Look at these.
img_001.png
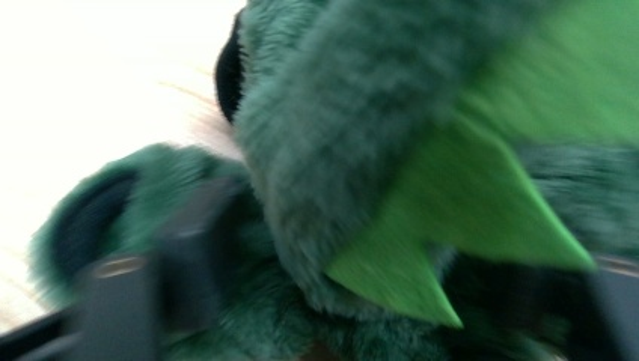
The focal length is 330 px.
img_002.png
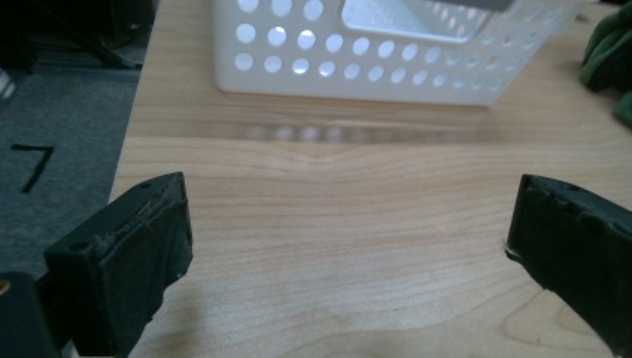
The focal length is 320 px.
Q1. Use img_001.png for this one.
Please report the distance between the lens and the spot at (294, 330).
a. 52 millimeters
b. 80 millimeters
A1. b

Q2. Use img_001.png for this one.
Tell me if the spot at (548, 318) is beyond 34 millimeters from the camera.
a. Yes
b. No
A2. a

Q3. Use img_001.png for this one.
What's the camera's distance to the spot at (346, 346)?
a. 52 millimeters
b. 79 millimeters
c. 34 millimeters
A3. b

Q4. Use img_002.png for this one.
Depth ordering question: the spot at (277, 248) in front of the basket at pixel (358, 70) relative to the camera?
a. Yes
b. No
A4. a

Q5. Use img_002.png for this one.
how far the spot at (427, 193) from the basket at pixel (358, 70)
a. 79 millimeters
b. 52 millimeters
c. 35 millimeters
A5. a

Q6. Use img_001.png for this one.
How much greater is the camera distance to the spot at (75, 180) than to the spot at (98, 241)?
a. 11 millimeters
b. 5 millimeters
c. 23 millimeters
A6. c

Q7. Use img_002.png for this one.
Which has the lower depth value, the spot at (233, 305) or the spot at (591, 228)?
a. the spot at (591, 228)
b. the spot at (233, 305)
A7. a

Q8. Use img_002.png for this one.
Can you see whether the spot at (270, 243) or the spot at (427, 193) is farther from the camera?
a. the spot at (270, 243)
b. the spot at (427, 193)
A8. b

